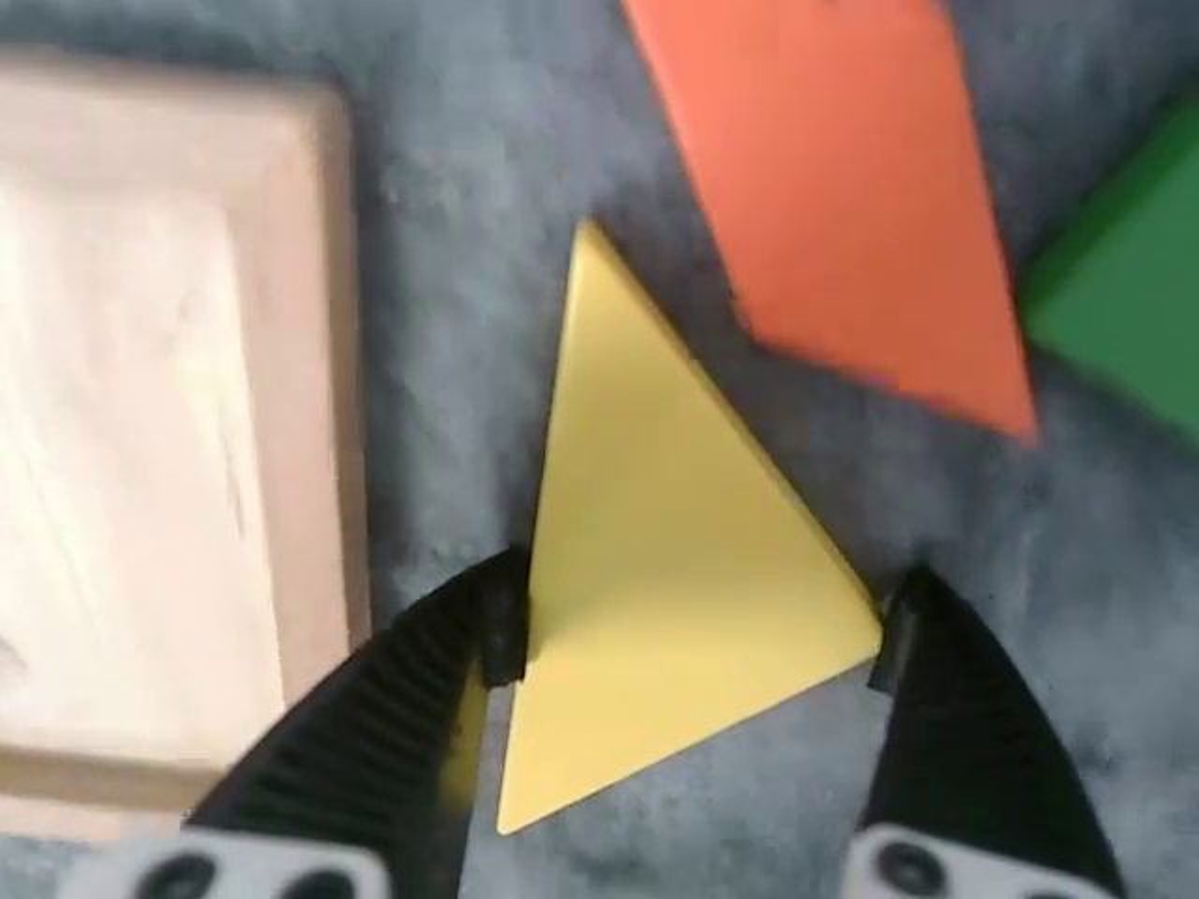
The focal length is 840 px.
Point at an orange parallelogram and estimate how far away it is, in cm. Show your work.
Pixel: (843, 188)
Edge pixels: (719, 242), (986, 186)
Apparent span = sqrt((986 - 719)^2 + (242 - 186)^2) = 273 px
Real span ≈ 2.5 cm
Distance = focal length * real span / apparent span = 840 * 2.5 / 273 = 7.7 cm
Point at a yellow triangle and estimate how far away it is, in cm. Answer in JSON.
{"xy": [666, 564], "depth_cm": 11.0}
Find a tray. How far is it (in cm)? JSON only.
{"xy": [310, 375], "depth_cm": 9.5}
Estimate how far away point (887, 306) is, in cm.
8.5
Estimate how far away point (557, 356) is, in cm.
10.0
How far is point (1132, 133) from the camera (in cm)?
8.4
